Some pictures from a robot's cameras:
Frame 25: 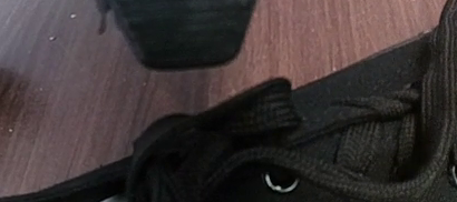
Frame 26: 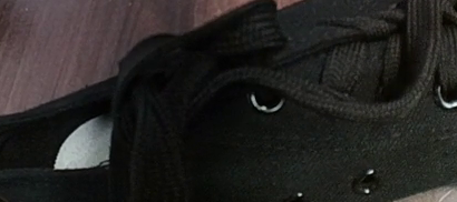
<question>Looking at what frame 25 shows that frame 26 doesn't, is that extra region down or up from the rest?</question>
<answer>Up</answer>
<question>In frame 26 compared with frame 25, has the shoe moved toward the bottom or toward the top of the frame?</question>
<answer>Toward the top</answer>
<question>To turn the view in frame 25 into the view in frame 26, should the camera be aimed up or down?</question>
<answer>Down</answer>
